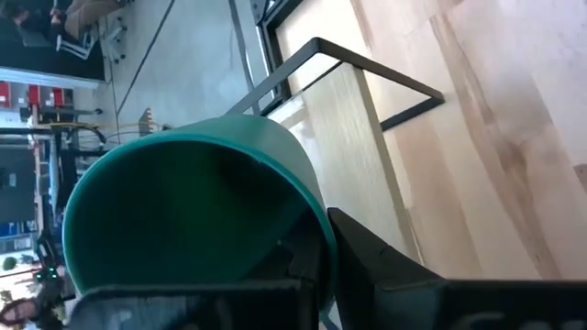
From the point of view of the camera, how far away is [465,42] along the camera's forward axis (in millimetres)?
283

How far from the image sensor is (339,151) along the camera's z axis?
0.213 m

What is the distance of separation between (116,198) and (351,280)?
0.084m

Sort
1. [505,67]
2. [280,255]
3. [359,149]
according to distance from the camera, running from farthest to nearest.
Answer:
1. [505,67]
2. [359,149]
3. [280,255]

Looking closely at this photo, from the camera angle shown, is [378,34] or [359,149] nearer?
[359,149]

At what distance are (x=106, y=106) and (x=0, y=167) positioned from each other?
1902 mm

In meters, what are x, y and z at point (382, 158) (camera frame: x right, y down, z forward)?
(0.056, -0.007, 0.190)

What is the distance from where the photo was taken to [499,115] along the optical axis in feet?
0.866

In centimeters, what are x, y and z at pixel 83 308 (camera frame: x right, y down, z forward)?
(-2.6, 1.7, 3.6)

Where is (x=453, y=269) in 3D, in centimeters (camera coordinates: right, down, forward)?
(15.7, 10.1, 29.5)

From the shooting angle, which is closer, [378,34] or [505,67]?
[505,67]

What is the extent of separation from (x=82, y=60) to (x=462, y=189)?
4.576 meters

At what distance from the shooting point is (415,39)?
0.320 meters

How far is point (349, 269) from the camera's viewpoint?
0.072 metres

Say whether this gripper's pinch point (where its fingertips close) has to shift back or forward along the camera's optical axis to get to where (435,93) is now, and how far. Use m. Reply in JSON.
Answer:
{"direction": "forward", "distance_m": 0.177}

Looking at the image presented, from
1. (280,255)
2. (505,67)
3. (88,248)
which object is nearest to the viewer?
(280,255)

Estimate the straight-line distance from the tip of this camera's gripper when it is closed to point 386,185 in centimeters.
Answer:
9.0

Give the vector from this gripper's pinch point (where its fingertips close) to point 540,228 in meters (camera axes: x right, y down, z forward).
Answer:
(0.192, 0.031, 0.134)

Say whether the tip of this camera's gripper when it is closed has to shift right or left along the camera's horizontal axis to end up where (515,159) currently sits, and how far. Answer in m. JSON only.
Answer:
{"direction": "right", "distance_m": 0.181}

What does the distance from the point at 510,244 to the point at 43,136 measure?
323.3cm

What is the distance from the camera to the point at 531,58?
0.246 metres

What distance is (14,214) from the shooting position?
2.138 metres

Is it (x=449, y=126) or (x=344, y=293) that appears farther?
(x=449, y=126)

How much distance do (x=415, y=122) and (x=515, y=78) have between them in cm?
9.4

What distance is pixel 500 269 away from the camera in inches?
10.43

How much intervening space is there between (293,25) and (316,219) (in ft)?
1.482

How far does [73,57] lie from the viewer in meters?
3.587
